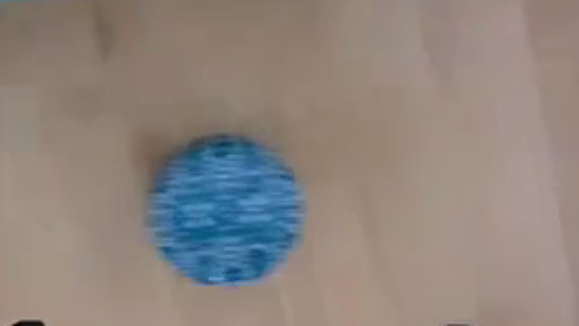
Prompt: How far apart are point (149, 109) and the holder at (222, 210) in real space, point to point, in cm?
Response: Somewhere around 6.2 cm.

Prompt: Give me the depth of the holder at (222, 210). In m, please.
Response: 0.275 m.

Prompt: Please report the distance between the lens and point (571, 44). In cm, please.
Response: Around 34.6 cm.

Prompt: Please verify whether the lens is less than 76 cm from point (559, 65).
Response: yes

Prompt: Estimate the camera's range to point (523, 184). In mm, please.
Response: 346 mm.

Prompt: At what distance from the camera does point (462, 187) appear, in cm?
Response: Somewhere near 33.9 cm.

